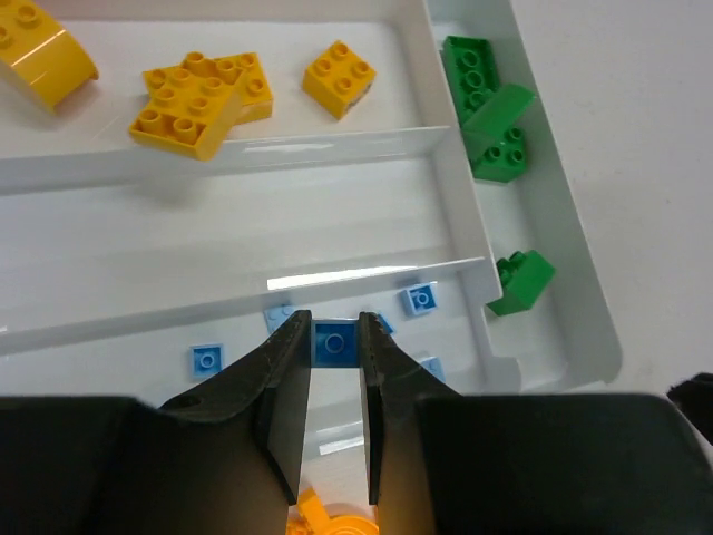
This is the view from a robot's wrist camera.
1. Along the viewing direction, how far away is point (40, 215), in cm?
~22.1 cm
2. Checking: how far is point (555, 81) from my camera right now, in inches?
~13.1 in
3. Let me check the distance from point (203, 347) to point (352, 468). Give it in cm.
~10.3 cm
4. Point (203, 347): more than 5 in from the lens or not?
yes
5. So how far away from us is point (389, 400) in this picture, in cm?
~7.5 cm
